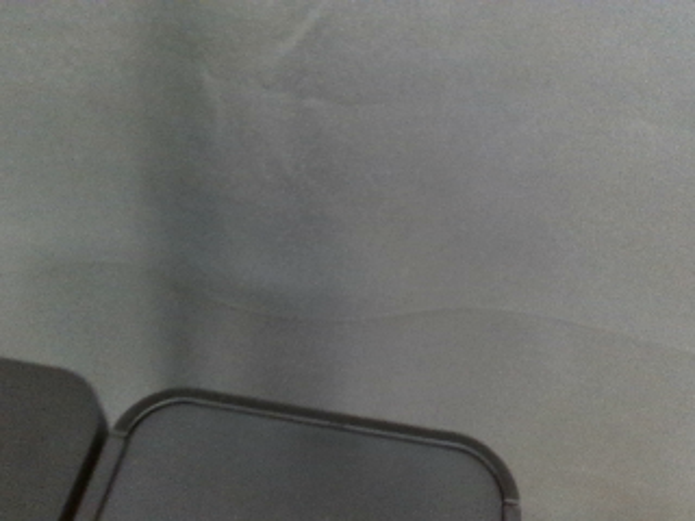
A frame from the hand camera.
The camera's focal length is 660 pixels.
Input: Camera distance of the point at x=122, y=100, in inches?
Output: Around 12.1 in.
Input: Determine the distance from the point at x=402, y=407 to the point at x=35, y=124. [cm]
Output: Around 26.3 cm.
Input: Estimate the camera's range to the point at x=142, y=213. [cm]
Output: Around 34.4 cm.
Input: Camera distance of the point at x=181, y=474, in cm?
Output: Around 18.6 cm.
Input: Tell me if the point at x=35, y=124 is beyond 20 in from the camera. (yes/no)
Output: No.
